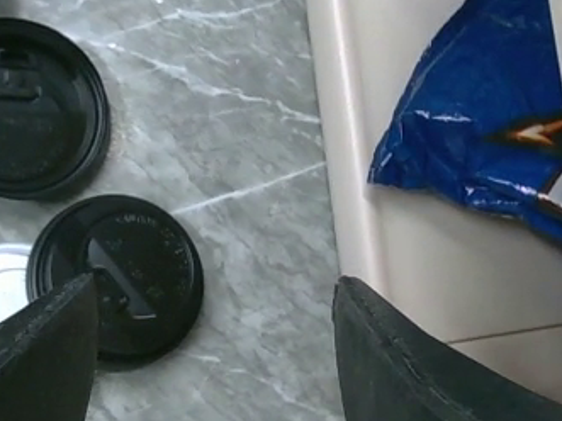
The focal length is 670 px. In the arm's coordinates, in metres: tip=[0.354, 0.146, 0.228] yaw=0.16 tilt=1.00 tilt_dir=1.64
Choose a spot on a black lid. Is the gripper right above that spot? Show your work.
Black lid: pixel (141, 255)
Spot straight below the gripper: (182, 292)
Gap right in the picture ≈ -0.020 m
Gap up in the picture ≈ 0.018 m
Picture right, in the arm's axes = (cos(yaw), sin(yaw)) = (cos(0.16), sin(0.16)) = (0.987, 0.159)
Picture up, in the arm's axes = (-sin(yaw), cos(yaw)) = (-0.159, 0.987)
Move = gap right × picture right + gap up × picture up = -0.020 × (0.987, 0.159) + 0.018 × (-0.159, 0.987) = (-0.023, 0.015) m
New position = tip + move = (0.354, 0.146) + (-0.023, 0.015) = (0.331, 0.161) m
Length of the move = √((-0.023)² + 0.015²) = 0.027 m
Lined up (within 0.02 m)? 0.027 ≥ 0.02, so no
